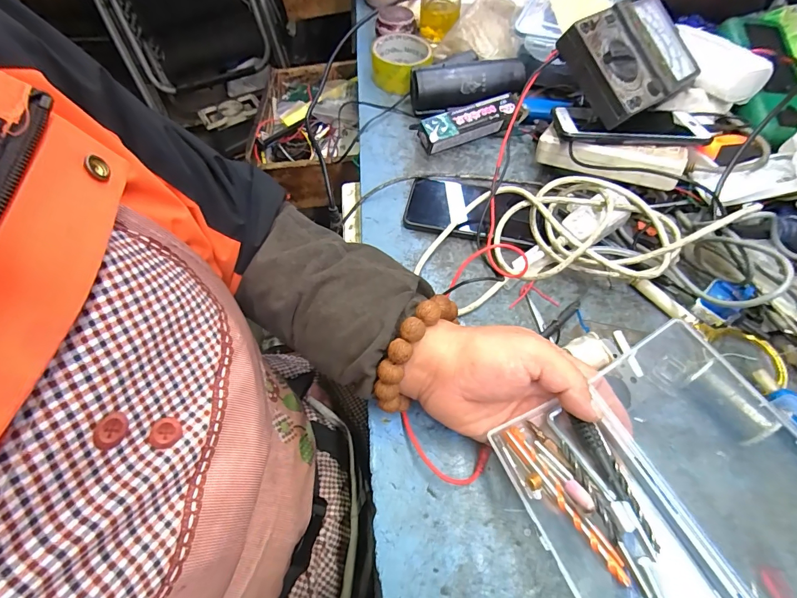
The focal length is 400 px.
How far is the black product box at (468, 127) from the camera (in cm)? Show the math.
Edges: (418, 136), (516, 103)
Actual span ≈ 13.5 cm
Span in the image = √((516 − 418)² + (136 − 103)²) = 103 px
Depth = focal length × actual span ÷ span in the image = 400 × 13.5 ÷ 103 = 52.4 cm
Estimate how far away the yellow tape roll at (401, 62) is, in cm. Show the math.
Edges: (401, 33), (401, 96)
Actual span ≈ 9.4 cm
Span in the image = 96 − 33 = 63 px
Depth = focal length × actual span ÷ span in the image = 400 × 9.4 ÷ 63 = 59.7 cm
